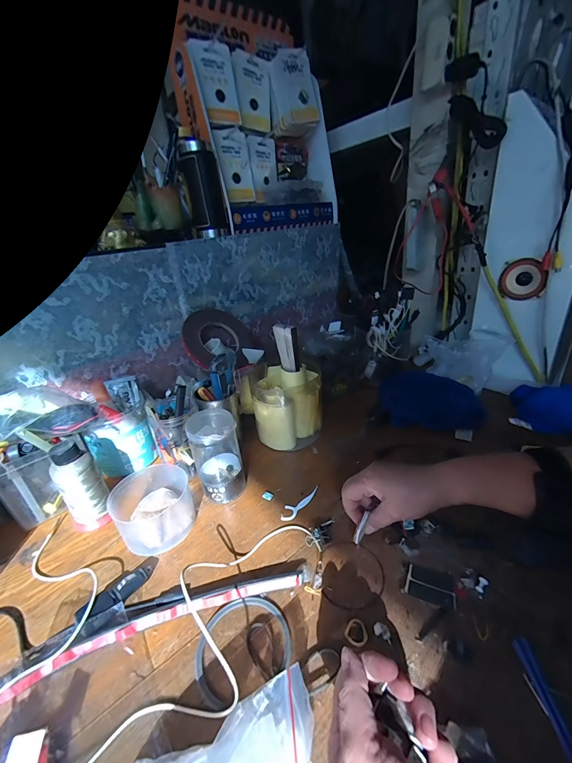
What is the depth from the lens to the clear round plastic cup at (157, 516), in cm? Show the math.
Edge pixels: (110, 517), (188, 479)
True span across the view ≈ 11.5 cm
Span in the image = √((188 - 110)² + (517 - 479)²) = 87 px
Focal length ≈ 310 px
Distance = focal length × true span / span in the image = 310 × 11.5 / 87 = 41.0 cm
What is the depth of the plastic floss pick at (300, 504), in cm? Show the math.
Edge pixels: (317, 486), (282, 521)
True span across the view ≈ 7.0 cm
Span in the image = √((317 - 282)² + (521 - 486)²) = 49 px
Distance = focal length × true span / span in the image = 310 × 7.0 / 49 = 44.3 cm
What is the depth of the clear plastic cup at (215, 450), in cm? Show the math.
Edge pixels: (206, 409), (229, 502)
True span across the view ≈ 13.8 cm
Span in the image = √((229 - 206)² + (502 - 409)²) = 96 px
Distance = focal length × true span / span in the image = 310 × 13.8 / 96 = 44.6 cm
